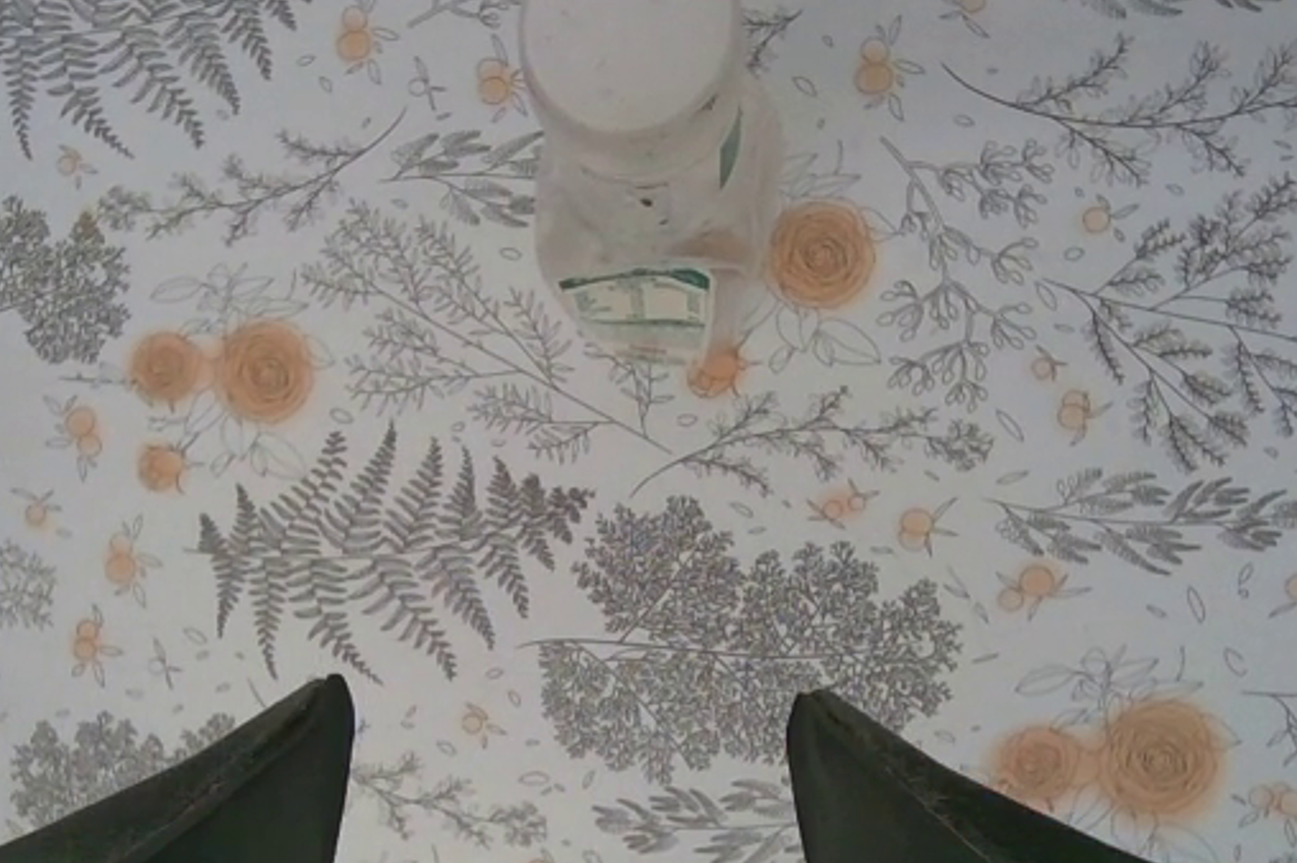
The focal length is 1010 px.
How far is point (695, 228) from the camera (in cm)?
23.2
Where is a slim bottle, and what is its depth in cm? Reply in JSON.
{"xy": [662, 151], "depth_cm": 18.2}
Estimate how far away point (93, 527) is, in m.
0.404
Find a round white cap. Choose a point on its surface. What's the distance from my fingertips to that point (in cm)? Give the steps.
Where the fingertips would meet: at (567, 705), depth ≈ 14.9 cm
Round white cap: at (629, 44), depth ≈ 17.2 cm
Ahead = object depth − fingertip depth = 17.2 − 14.9 = 2.3 cm
Right of the fingertips ≈ 1.0 cm
Down from the fingertips ≈ -11.1 cm
Straight-line distance = √(ahead² + right² + down²) = √(2.3² + 1.0² + (-11.1)²) = 11.4 cm
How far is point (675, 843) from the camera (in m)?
0.383
